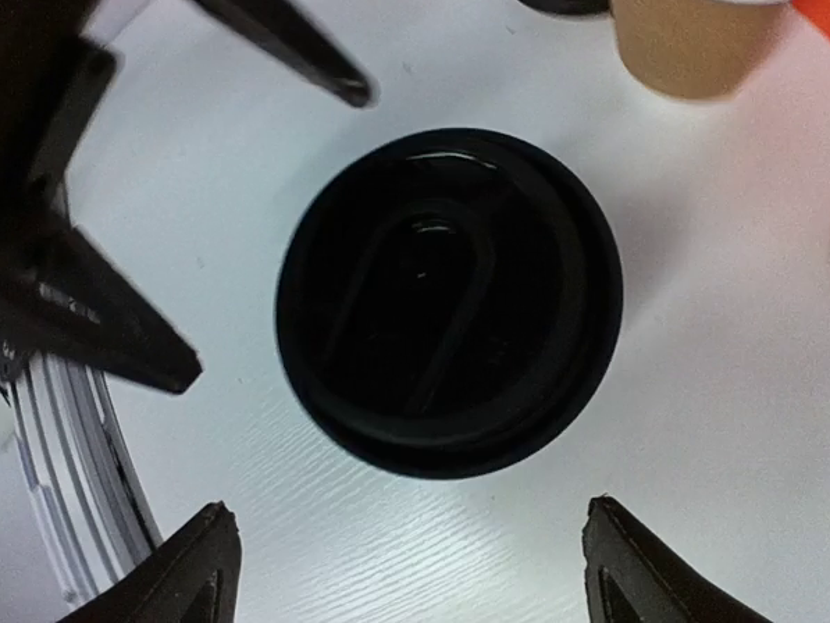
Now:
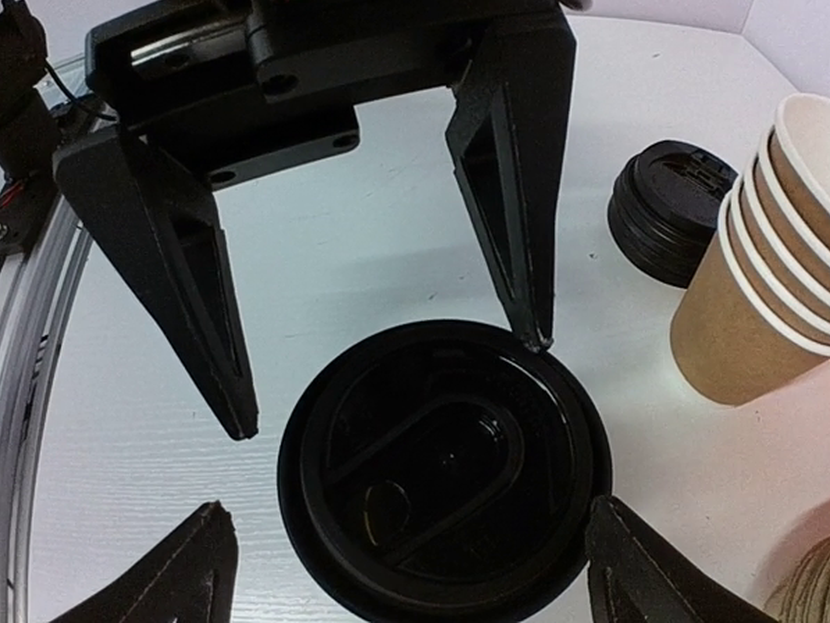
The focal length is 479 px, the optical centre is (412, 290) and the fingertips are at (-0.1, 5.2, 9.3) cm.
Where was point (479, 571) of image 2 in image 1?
[503, 378]
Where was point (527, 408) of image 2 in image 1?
[468, 186]
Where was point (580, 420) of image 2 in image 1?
[529, 172]
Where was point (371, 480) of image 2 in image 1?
[358, 344]
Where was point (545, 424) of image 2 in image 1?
[493, 192]
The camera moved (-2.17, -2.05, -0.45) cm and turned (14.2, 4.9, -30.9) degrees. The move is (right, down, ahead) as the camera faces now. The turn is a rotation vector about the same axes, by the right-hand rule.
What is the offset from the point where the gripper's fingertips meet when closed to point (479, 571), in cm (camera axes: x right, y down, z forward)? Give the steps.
Match in image 1: (503, 378)
Lens distortion: too large to triangulate
Depth by eye ≈ 9.6 cm
Right of the camera ≈ 1.5 cm
Down from the camera ≈ 6.4 cm
Offset = (right, down, depth) - fingertips = (1.5, 6.4, 9.6) - (-0.1, 5.2, 9.3) = (1.6, 1.2, 0.3) cm
Between the fingers? maybe
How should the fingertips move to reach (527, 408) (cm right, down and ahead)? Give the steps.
Match in image 1: (468, 186)
Lens distortion: small
Without the rotation = (468, 186) rotated by (-14.2, -4.9, 30.9) degrees = (441, 333)
Shift in x = 441 - 527 = -86 px
Pixels from centre = 441 - 412 = 29 px
Depth = (focal length × move right - pixels from centre × move ahead) / shift = (479 × (-2.17) - 29 × (-0.45)) / (-86) = (-1039.43 - (-13.05)) / (-86) = -1026.38 / (-86) = 11.9 cm
Right of the camera ≈ 3.0 cm
Down from the camera ≈ 3.1 cm
Offset = (right, down, depth) - fingertips = (3.0, 3.1, 11.9) - (-0.1, 5.2, 9.3) = (3.1, -2.1, 2.6) cm
Between the fingers? no
